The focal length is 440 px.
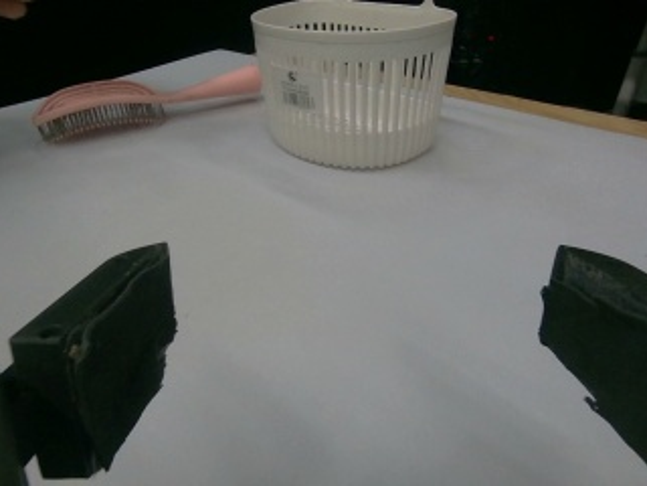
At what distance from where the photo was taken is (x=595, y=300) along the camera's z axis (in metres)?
0.08

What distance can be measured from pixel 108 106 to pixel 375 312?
35.8cm

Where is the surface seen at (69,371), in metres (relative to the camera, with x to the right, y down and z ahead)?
(-0.035, 0.018, 0.059)

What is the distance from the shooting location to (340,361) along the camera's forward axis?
19.9 centimetres

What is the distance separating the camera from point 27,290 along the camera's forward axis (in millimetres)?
245

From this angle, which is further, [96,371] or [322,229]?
[322,229]

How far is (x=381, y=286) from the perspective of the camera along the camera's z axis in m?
0.24

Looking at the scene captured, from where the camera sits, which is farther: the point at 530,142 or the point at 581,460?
the point at 530,142

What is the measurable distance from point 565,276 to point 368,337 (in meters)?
0.13

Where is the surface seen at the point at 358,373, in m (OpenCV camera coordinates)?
(0.015, 0.057, 0.194)

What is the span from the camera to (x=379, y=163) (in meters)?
0.34

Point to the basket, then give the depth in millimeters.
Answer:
(348,100), 307 millimeters

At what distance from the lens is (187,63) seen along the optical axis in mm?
619

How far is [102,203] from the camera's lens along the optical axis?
1.048 feet

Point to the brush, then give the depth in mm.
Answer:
[98,108], 429 mm

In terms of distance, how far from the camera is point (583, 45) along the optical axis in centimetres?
154.2

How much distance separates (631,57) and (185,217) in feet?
5.49

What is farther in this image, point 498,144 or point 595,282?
point 498,144

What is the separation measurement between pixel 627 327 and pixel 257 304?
0.594 feet
